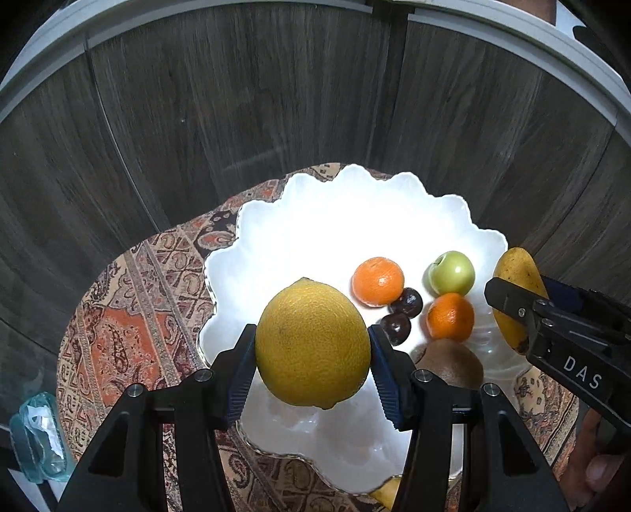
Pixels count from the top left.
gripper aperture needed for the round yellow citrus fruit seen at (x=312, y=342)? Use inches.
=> 1.9
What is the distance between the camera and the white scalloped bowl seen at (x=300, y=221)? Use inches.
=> 9.2
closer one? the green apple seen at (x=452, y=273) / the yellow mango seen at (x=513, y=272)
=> yellow mango
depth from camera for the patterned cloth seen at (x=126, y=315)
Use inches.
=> 8.1
